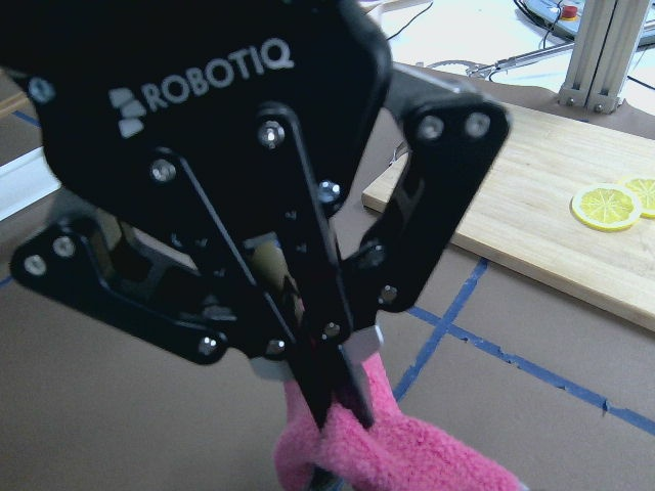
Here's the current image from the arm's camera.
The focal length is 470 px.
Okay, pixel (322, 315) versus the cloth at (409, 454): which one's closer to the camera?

pixel (322, 315)

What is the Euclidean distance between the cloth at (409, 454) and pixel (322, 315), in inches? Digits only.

2.5

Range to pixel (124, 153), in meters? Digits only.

0.106

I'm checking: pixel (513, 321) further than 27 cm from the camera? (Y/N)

Y

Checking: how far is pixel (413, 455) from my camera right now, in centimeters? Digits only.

15.8

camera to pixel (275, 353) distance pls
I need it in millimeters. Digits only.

141

